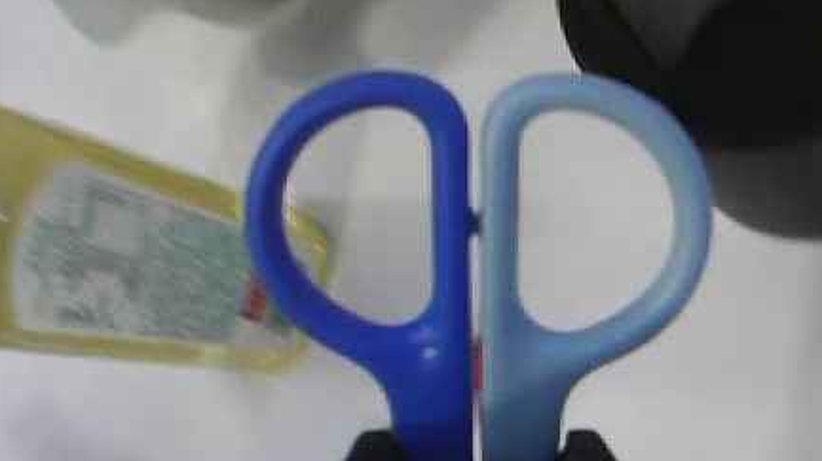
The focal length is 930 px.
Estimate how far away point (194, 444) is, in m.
0.357
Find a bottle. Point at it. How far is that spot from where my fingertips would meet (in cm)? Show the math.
Where the fingertips would meet: pixel (473, 457), depth ≈ 12.1 cm
Bottle: pixel (25, 236), depth ≈ 23.0 cm
Ahead = object depth − fingertip depth = 23.0 − 12.1 = 10.9 cm
Right of the fingertips ≈ -11.1 cm
Down from the fingertips ≈ -3.2 cm
Distance = √(ahead² + right² + down²) = √(10.9² + (-11.1)² + (-3.2)²) = 15.9 cm
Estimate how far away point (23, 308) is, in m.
0.234
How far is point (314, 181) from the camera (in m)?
0.350
